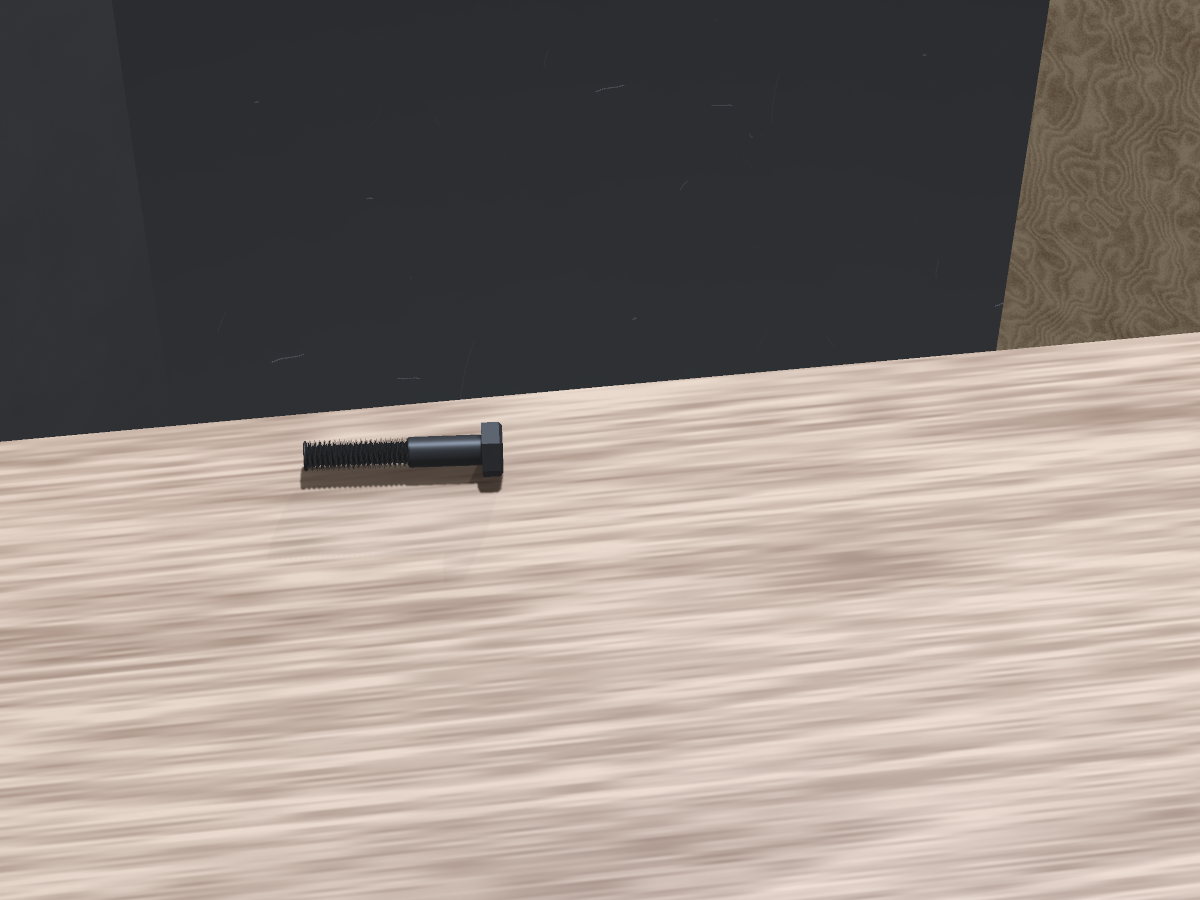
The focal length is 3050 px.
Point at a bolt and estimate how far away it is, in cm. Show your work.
Position in the image: (414, 452)
Edge pixels: (303, 449), (502, 449)
Span in pixels = 502 - 303 = 199 px
Real span ≈ 3.1 cm
Depth = focal length × real span / span in pixels = 3050 × 3.1 / 199 = 47.5 cm
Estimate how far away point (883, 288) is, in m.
2.380
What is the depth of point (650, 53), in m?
2.563
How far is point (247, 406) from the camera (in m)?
2.292
